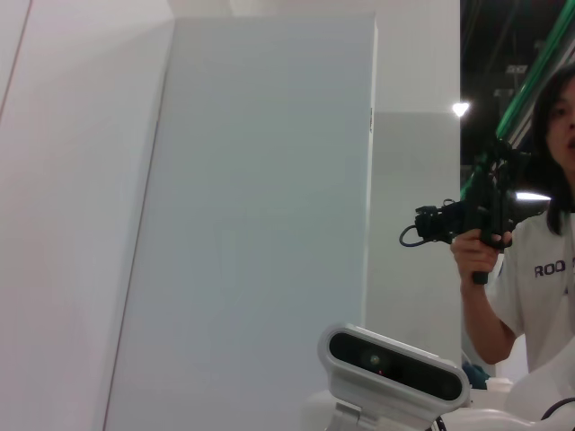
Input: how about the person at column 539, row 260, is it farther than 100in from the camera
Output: no
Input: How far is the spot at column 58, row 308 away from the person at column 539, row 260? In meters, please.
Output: 0.858m
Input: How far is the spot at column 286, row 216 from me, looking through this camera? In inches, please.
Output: 36.2in
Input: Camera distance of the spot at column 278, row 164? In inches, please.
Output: 37.2in
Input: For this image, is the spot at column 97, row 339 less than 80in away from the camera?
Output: yes
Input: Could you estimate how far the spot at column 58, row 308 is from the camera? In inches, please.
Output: 28.4in
